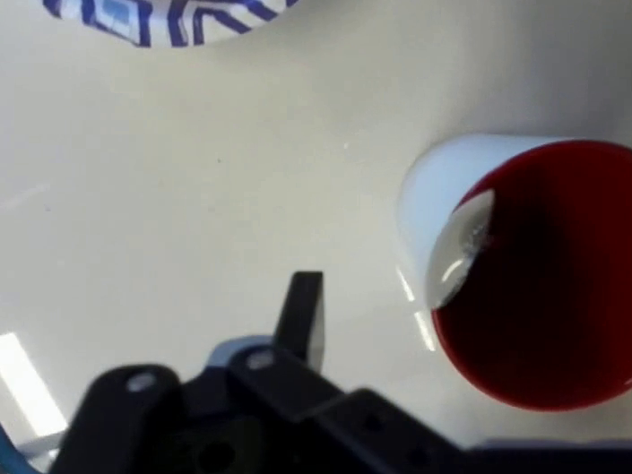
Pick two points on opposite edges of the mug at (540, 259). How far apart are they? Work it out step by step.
Actual size ≈ 8.6 cm
Edges: (464, 376), (616, 145)
Size in pixels = sqrt((616 - 464)^2 + (376 - 145)^2) = 277 px
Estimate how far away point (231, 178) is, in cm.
29.4
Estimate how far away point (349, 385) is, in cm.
32.7
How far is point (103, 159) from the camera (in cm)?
28.4
